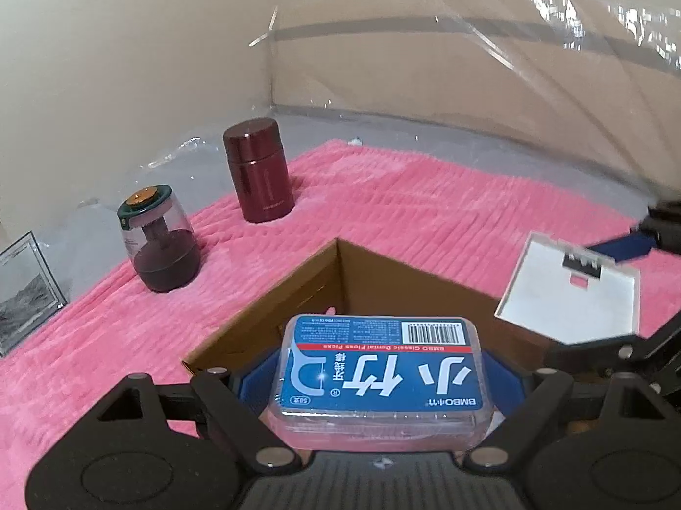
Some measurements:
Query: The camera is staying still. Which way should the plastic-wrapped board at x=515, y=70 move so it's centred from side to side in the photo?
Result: left
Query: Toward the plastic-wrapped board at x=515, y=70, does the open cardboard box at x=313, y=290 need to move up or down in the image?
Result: up
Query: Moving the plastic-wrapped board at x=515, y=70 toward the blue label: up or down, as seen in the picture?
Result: down
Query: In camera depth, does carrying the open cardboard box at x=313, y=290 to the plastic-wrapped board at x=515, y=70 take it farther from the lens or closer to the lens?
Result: farther
